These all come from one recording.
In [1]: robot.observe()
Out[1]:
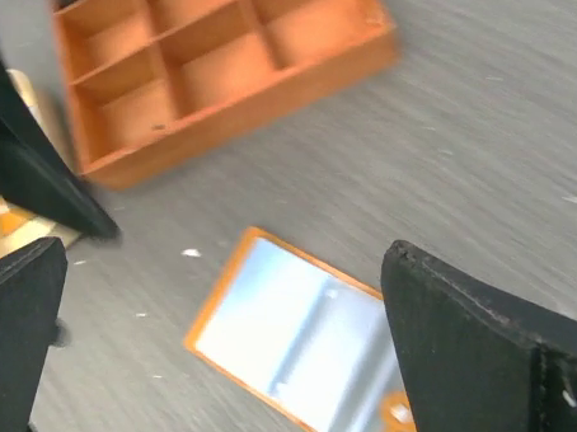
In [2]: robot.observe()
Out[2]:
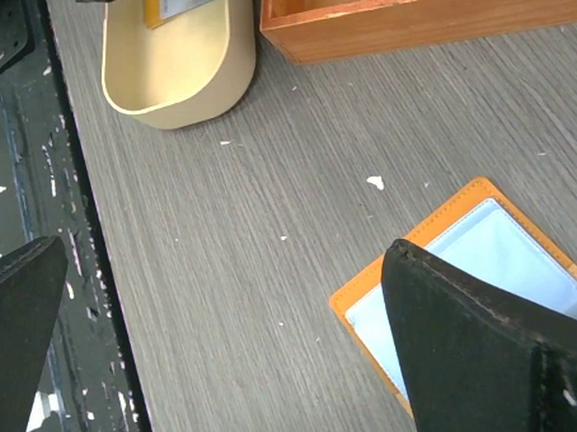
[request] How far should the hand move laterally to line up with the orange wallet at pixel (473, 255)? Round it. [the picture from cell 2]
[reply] right by 12 cm
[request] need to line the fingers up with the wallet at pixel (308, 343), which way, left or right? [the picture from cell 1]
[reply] right
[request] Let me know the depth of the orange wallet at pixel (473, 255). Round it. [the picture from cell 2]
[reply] 26 cm
